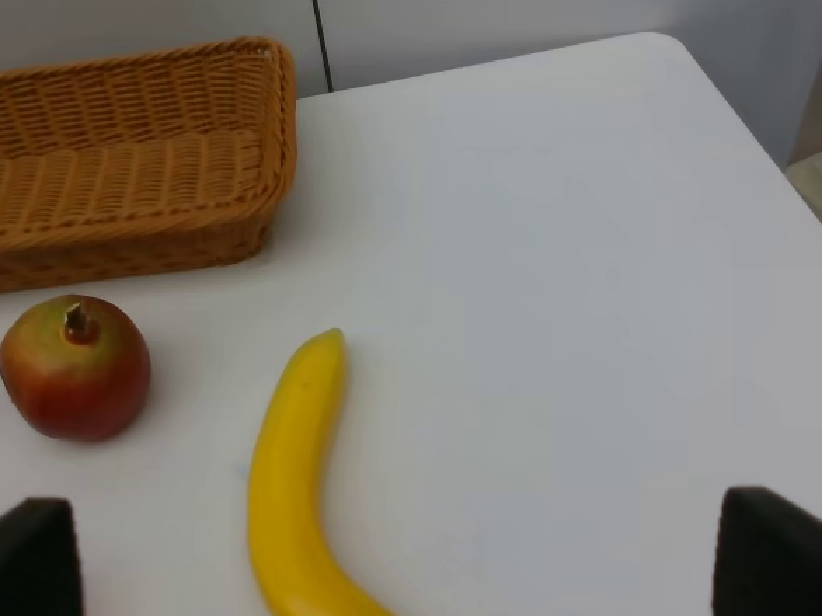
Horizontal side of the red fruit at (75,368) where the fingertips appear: right
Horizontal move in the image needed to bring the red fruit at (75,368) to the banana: right.
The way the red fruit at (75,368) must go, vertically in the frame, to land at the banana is down.
